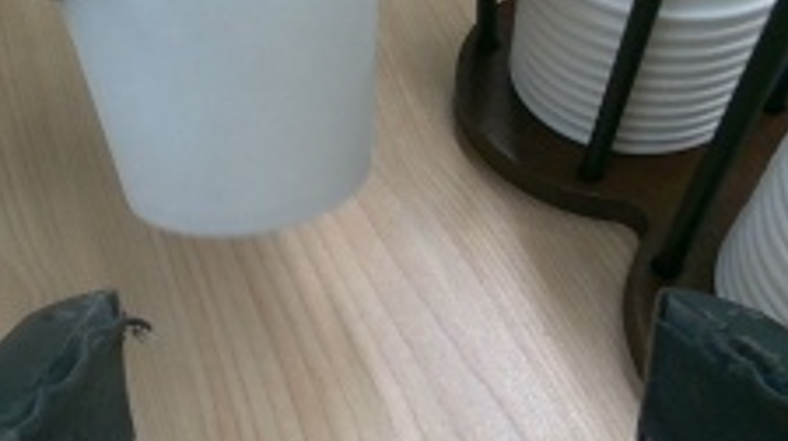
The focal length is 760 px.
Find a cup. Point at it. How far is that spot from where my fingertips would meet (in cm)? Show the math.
Where the fingertips would meet: at (384, 341), depth: about 11.2 cm
Cup: at (222, 36), depth: about 12.0 cm
Ahead = object depth - fingertip depth = 12.0 - 11.2 = 0.8 cm
Right of the fingertips: about -2.5 cm
Down from the fingertips: about -4.8 cm
Distance = sqrt(ahead^2 + right^2 + down^2) = sqrt(0.8^2 + (-2.5)^2 + (-4.8)^2) = 5.5 cm
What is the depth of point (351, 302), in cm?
22.3
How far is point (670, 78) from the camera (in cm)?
20.2
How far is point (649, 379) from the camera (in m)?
0.097
